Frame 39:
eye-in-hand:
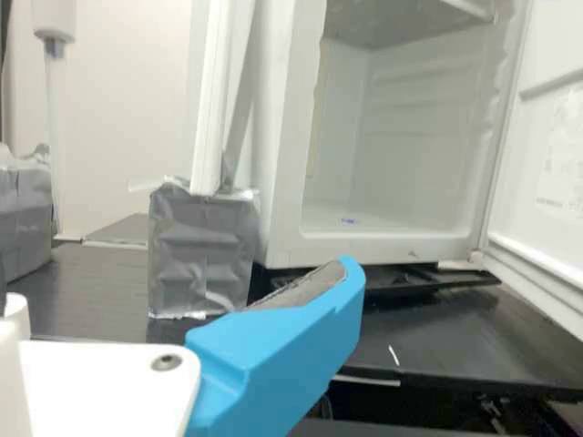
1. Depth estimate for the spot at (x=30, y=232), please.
Around 409 millimeters.
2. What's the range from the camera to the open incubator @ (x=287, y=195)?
Around 381 millimeters.
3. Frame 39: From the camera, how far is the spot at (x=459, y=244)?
Around 517 millimeters.
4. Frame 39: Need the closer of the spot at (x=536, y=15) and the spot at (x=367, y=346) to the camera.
The spot at (x=367, y=346).
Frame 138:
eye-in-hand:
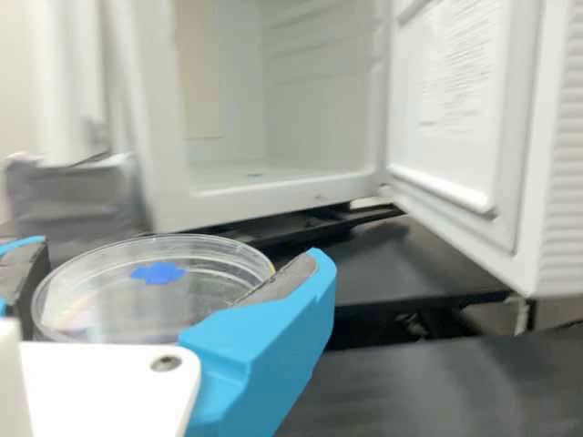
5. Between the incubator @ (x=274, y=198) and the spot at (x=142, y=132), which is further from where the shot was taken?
The incubator @ (x=274, y=198).
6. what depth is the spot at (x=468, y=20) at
Around 299 millimeters.
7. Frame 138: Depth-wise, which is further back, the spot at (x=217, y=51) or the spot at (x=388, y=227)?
The spot at (x=217, y=51).
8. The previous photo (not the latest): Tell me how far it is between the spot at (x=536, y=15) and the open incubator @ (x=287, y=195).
Around 356 millimeters.
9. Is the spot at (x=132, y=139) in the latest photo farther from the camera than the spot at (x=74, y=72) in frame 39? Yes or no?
No.
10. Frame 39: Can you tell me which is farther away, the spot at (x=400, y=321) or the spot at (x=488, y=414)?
The spot at (x=400, y=321).
